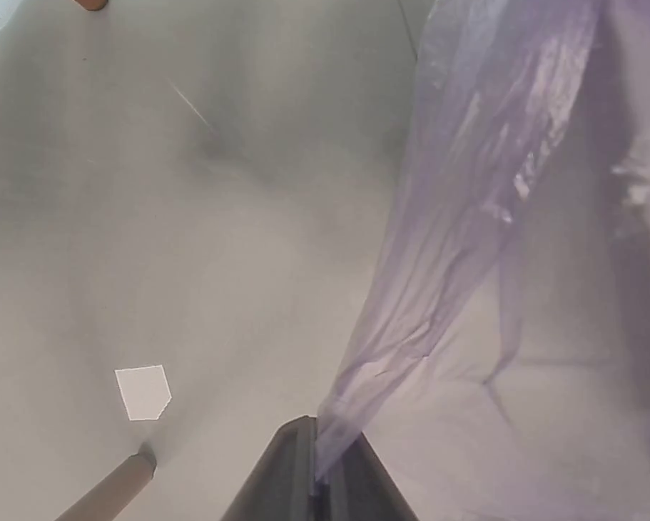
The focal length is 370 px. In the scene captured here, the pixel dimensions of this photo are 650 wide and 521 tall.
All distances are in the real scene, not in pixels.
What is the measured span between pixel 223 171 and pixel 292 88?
0.279 ft

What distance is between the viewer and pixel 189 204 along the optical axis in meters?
0.277

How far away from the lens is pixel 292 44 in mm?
267

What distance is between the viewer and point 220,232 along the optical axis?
27.9 centimetres

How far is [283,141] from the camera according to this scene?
10.77 inches

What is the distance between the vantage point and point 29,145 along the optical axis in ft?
0.891

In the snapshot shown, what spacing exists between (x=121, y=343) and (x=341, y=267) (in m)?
0.196

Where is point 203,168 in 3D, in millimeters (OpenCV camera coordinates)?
(-95, -71, 275)

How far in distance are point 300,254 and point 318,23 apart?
0.188 metres

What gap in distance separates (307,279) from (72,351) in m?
0.222

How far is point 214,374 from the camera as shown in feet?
0.945

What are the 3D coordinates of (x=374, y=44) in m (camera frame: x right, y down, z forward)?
(0.041, -0.172, 0.267)

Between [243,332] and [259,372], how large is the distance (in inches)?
1.37

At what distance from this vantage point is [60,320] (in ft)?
0.932

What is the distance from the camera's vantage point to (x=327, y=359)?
28.9 cm

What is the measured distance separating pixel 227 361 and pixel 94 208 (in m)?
0.170

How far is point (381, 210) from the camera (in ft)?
0.914

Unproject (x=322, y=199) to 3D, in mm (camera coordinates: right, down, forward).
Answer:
(-1, -46, 278)
